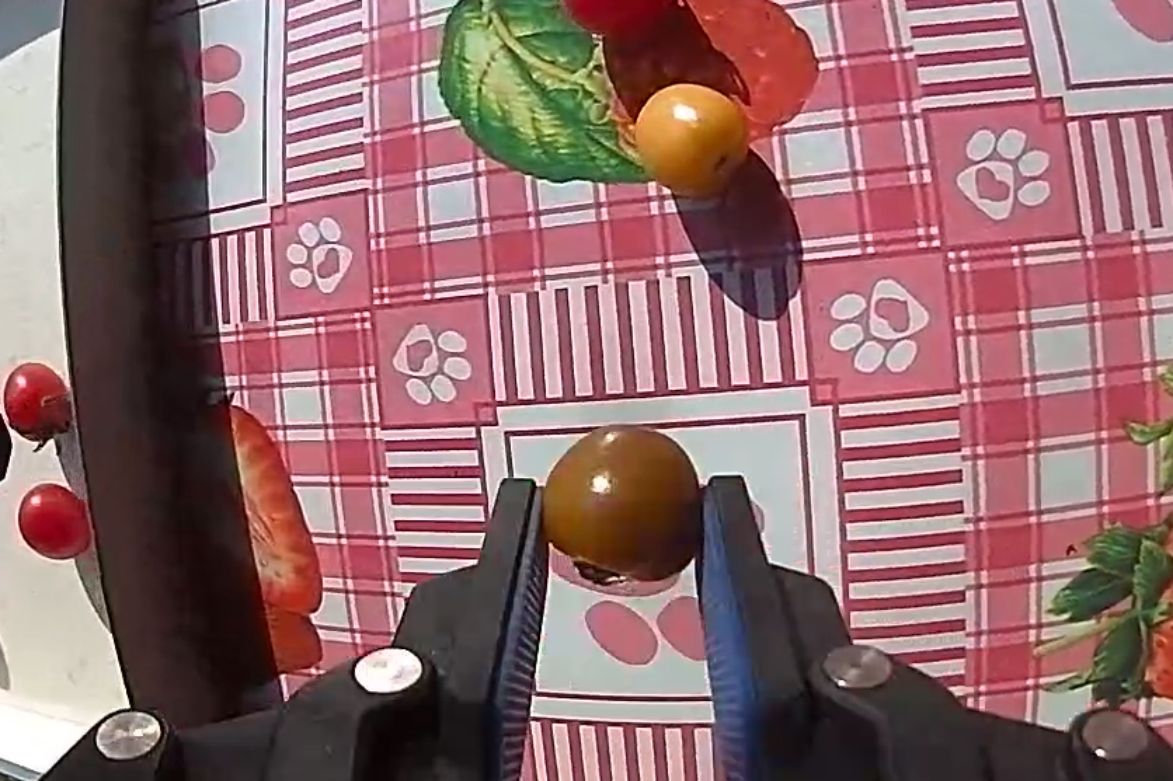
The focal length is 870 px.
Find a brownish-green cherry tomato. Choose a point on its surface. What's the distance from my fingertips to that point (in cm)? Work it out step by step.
Where the fingertips would meet: at (623, 528), depth ~ 12.9 cm
Brownish-green cherry tomato: at (622, 484), depth ~ 10.9 cm
Ahead = object depth - fingertip depth = 10.9 - 12.9 = -2.0 cm
Right of the fingertips ~ 0.0 cm
Down from the fingertips ~ -1.2 cm
Straight-line distance = sqrt(ahead**2 + right**2 + down**2) = sqrt((-2.0)**2 + 0.0**2 + (-1.2)**2) = 2.3 cm
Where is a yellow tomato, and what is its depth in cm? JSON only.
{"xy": [689, 135], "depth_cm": 16.2}
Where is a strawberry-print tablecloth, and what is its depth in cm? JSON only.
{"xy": [1172, 204], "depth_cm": 15.1}
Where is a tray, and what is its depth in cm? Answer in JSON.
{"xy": [119, 173], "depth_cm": 20.7}
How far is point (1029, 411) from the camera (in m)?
0.16
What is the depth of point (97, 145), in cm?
19.9
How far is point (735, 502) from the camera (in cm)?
11.0
